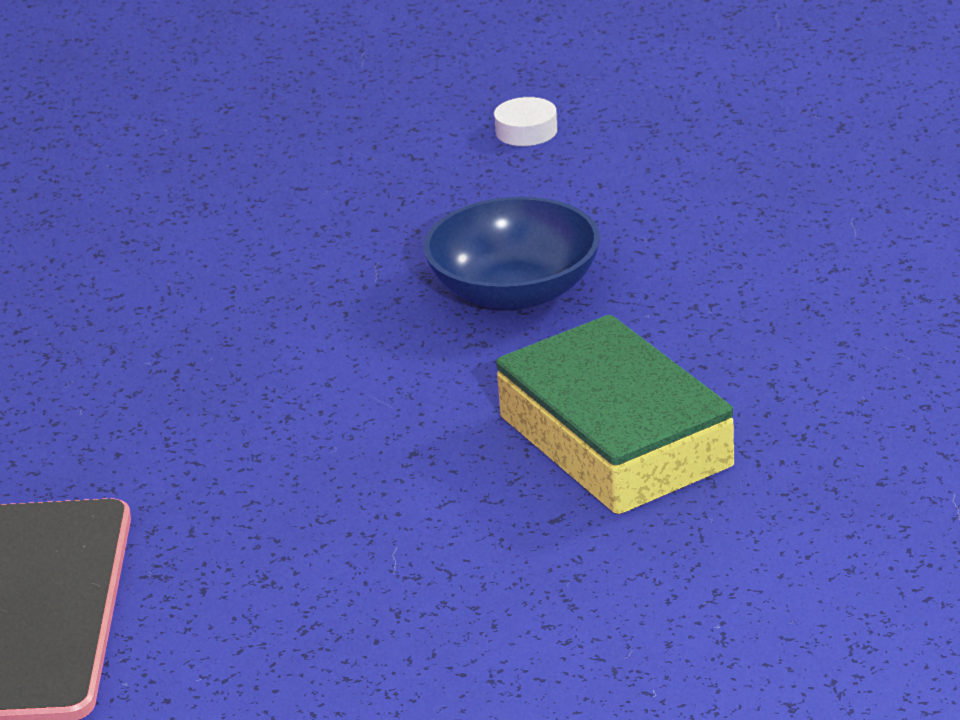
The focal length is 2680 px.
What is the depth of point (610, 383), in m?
1.237
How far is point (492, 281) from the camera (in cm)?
137.8
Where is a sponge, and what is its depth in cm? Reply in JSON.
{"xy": [615, 413], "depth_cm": 121.7}
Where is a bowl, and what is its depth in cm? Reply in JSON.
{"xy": [512, 250], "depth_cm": 139.9}
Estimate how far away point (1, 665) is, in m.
1.135
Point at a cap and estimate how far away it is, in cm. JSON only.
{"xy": [525, 121], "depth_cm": 150.5}
